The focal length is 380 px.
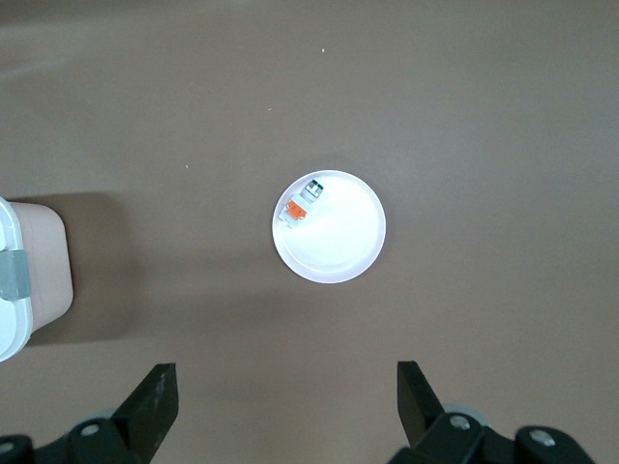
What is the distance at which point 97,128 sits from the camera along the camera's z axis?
2.048ft

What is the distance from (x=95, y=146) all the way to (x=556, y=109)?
0.767 meters

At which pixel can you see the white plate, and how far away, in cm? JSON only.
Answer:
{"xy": [338, 246], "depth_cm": 62.6}

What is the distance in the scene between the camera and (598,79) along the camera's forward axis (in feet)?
1.968

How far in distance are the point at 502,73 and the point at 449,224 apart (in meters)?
0.259

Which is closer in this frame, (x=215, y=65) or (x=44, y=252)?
(x=44, y=252)

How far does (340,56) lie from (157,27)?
0.306 m

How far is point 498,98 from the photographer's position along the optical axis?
606 millimetres

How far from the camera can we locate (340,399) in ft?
2.125

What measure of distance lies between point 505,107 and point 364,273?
1.168 ft

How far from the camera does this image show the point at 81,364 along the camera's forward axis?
654 millimetres

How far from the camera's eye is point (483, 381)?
63.9 cm

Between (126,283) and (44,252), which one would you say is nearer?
(44,252)

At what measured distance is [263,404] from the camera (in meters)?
0.652

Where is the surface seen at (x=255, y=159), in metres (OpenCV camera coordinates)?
(-0.093, -0.124, 0.622)

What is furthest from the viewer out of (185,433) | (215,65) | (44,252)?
(185,433)

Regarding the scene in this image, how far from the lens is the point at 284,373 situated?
647 mm

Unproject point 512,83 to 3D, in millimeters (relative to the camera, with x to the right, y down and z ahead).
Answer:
(326, -244, 604)
